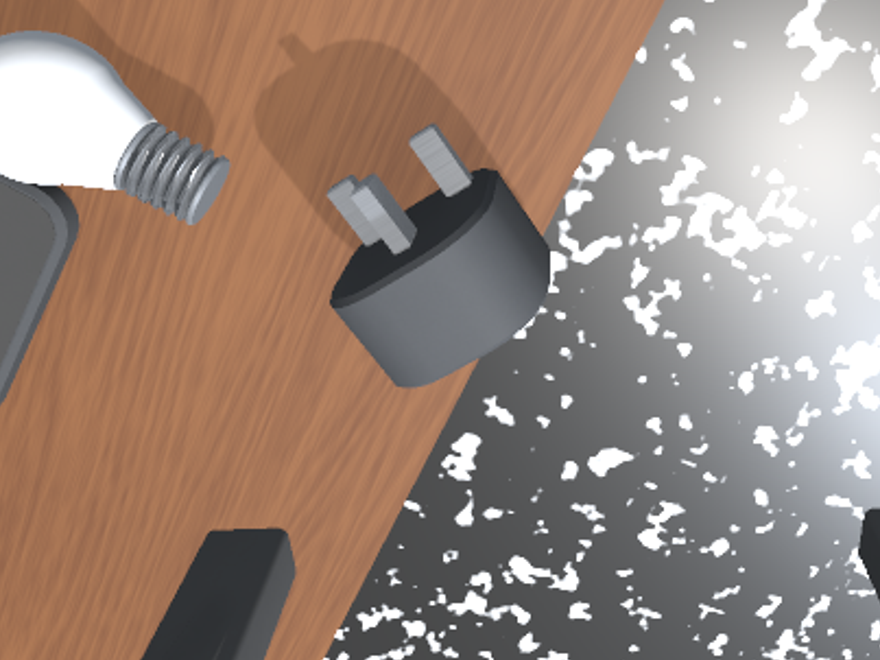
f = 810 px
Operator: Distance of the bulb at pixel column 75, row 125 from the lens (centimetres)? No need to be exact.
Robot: 16 cm, roughly.
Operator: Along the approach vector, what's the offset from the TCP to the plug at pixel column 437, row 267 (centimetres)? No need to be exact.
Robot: The plug at pixel column 437, row 267: 7 cm.
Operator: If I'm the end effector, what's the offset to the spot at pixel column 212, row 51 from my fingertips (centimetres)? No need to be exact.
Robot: 8 cm to the left, 3 cm up and 11 cm forward, gripper frame.
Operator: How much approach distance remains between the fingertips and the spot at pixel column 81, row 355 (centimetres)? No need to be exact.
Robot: 11 cm from the fingertips.
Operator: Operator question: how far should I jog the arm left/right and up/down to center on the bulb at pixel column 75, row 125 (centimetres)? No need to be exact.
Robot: 10 cm to the left and 2 cm up to line up with the bulb at pixel column 75, row 125.
